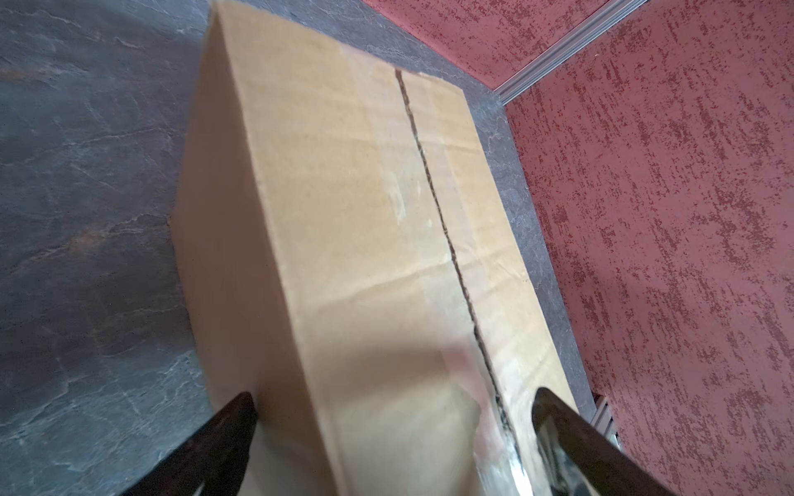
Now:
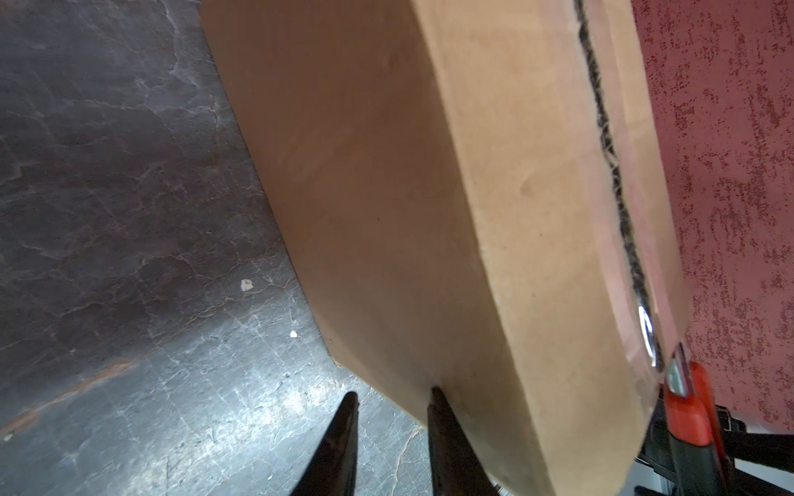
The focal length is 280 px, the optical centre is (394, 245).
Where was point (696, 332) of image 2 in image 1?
[664, 431]
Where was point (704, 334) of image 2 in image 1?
[671, 432]
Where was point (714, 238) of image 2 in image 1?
[656, 339]
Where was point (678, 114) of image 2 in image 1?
[604, 235]
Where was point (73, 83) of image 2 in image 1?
[127, 298]
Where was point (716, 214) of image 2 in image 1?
[652, 318]
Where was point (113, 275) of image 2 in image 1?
[131, 478]
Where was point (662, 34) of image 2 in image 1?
[579, 176]
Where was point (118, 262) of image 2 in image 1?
[137, 463]
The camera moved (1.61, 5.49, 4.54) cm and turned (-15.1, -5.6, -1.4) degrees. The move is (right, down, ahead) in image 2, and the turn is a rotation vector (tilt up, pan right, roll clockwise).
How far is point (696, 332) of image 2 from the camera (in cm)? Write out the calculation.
Match in image 1: (664, 431)
Lens distortion: small, but non-square pixels can throw off triangulation
Depth ≈ 52.7 cm
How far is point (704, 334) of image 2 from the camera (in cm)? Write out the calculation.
Match in image 1: (671, 432)
Lens distortion: small, but non-square pixels can throw off triangulation
Depth ≈ 51.8 cm
